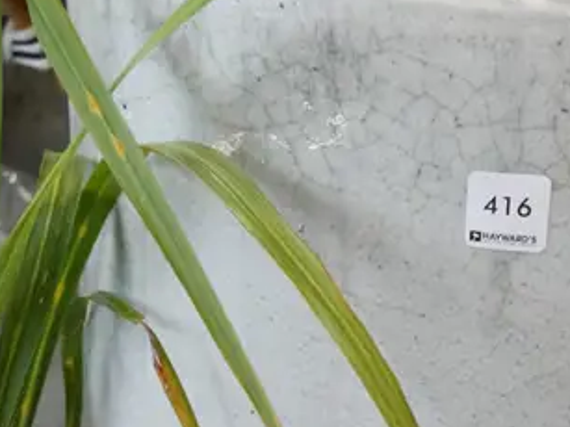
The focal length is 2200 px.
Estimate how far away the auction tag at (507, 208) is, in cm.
85.0
